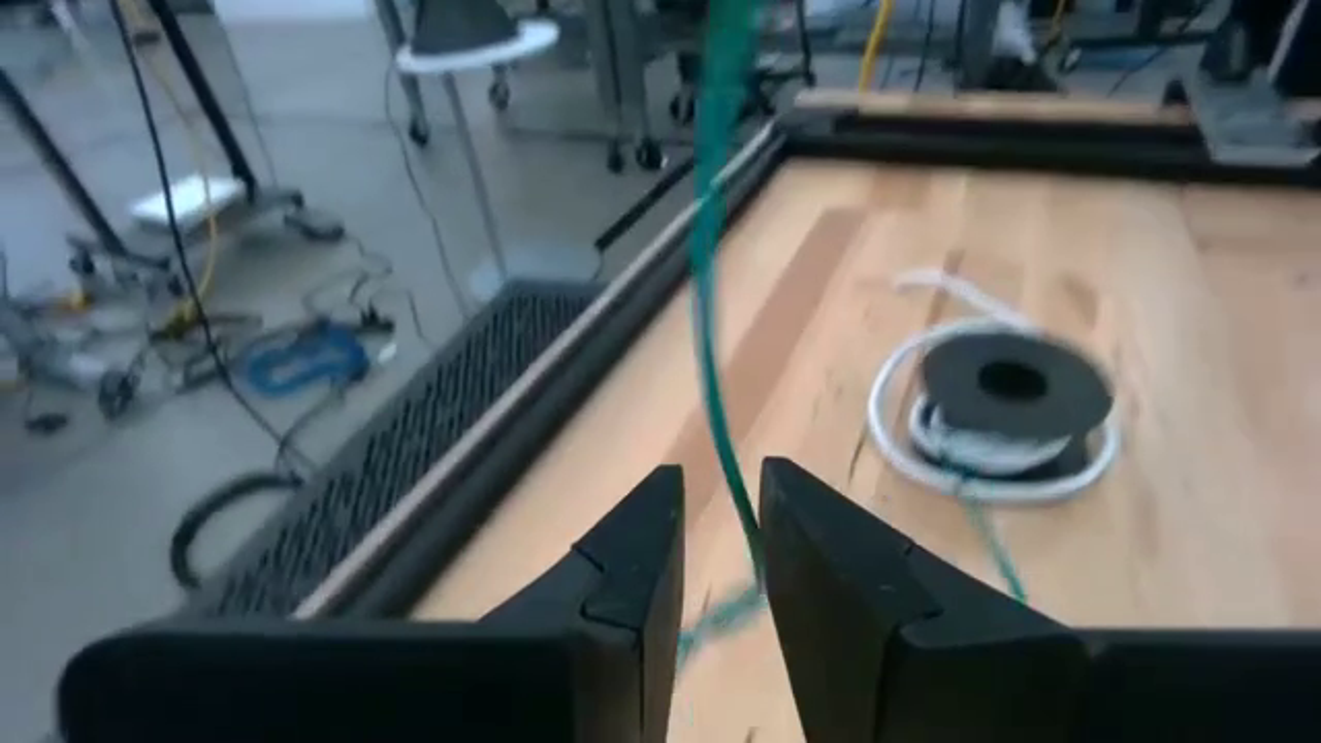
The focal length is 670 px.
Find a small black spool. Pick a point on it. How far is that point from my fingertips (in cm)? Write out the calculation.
Where the fingertips would meet: pixel (728, 494), depth ≈ 11.0 cm
Small black spool: pixel (1016, 384), depth ≈ 26.3 cm
Forward = object depth - fingertip depth = 26.3 - 11.0 = 15.3 cm
Right of the fingertips ≈ 12.9 cm
Down from the fingertips ≈ -1.6 cm
Total distance = sqrt(forward^2 + right^2 + down^2) = sqrt(15.3^2 + 12.9^2 + (-1.6)^2) = 20.1 cm
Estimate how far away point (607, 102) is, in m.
2.54
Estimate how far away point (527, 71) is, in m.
3.70
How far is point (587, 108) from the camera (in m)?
3.15
